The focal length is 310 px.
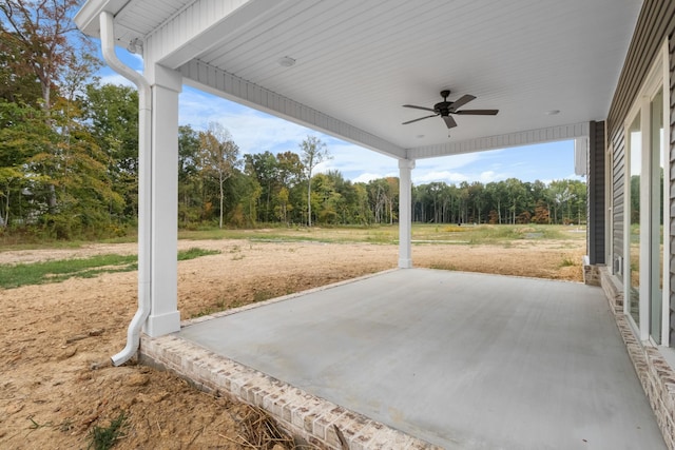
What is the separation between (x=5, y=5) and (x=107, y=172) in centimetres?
442

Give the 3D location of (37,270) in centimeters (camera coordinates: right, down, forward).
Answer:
(-564, 85, 576)

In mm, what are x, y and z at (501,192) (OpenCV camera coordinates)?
(11263, -2245, 21031)

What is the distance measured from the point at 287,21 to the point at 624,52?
2986 mm

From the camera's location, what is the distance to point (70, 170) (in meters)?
8.53

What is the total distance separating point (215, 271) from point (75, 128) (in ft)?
21.2

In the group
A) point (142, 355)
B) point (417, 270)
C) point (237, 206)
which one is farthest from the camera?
point (237, 206)

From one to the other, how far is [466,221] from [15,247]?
75.6 feet

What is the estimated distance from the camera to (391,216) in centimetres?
2412

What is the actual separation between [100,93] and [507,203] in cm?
2233

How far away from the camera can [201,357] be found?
2174mm

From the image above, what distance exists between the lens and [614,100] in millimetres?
3695

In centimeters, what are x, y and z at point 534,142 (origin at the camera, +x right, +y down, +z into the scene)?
(342, -143, 533)

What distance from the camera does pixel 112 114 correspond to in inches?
435

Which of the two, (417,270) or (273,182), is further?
(273,182)

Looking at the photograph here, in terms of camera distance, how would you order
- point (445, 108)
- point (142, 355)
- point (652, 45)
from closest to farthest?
point (652, 45) → point (142, 355) → point (445, 108)

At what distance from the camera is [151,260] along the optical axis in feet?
8.48

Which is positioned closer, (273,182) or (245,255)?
(245,255)

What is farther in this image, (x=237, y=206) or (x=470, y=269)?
(x=237, y=206)

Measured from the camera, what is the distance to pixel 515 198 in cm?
2025

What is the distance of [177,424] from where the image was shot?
1726 mm

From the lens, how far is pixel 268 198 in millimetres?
20156

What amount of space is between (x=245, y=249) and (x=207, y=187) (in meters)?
7.43
